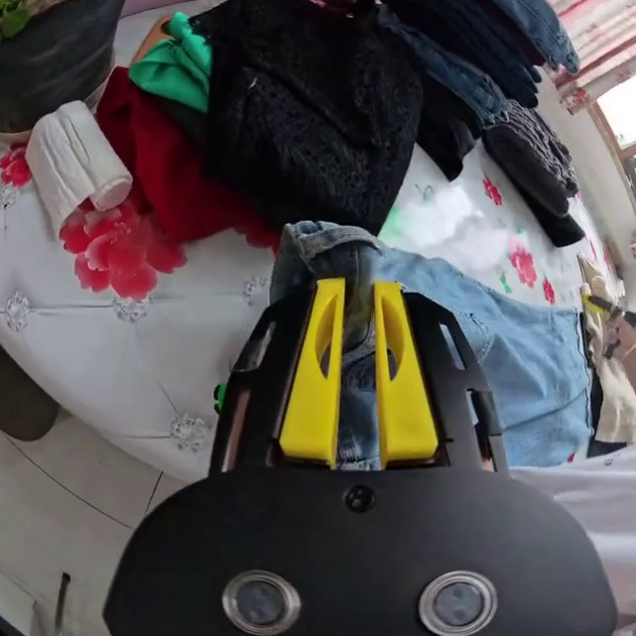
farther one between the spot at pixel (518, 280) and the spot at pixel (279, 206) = spot at pixel (518, 280)
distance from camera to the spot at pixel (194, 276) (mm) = 229
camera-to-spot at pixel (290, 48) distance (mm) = 164
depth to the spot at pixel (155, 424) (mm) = 195
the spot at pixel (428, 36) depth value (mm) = 268
